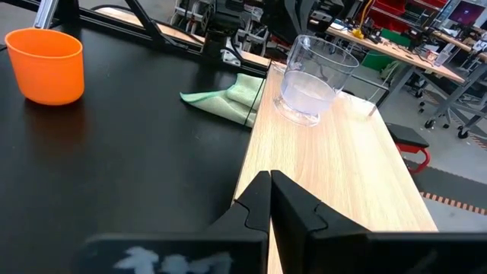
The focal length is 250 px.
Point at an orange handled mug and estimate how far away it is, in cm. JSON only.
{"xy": [44, 50], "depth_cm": 38.1}
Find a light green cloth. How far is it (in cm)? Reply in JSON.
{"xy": [227, 103], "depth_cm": 53.3}
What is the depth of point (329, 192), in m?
0.226
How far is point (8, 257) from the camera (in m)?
0.232
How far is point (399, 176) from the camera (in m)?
0.276
